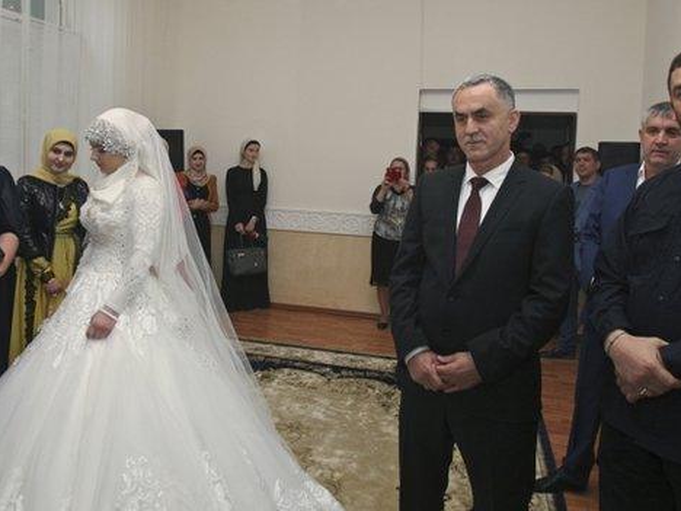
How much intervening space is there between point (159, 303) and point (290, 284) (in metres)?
4.24

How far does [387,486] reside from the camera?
2658 millimetres

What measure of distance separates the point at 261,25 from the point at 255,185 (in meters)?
1.67

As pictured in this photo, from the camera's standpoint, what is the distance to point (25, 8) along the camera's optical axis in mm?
4661

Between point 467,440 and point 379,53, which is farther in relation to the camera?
point 379,53

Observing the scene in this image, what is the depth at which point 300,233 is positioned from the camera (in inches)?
253

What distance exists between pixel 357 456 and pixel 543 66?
415 cm

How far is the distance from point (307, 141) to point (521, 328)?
4937mm

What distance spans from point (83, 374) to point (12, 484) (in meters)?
0.38

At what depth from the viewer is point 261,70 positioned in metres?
6.41

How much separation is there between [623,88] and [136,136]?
4620 mm

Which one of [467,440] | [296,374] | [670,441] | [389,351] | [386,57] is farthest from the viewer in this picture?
[386,57]

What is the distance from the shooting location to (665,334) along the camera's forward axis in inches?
55.9

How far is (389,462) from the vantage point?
2909mm

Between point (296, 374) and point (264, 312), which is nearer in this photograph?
point (296, 374)

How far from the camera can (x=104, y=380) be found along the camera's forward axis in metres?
2.02

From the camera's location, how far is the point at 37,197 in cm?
327

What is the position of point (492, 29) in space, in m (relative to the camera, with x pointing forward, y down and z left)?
(5.72, -2.08, -1.40)

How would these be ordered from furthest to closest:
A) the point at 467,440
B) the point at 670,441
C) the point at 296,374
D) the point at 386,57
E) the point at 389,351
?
the point at 386,57
the point at 389,351
the point at 296,374
the point at 467,440
the point at 670,441

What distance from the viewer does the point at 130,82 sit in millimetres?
6063

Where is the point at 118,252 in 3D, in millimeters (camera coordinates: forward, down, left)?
(2330, -11, 838)

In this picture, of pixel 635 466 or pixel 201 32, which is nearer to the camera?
pixel 635 466

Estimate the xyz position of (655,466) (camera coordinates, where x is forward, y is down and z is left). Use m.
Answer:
(1.45, 0.49, -0.73)
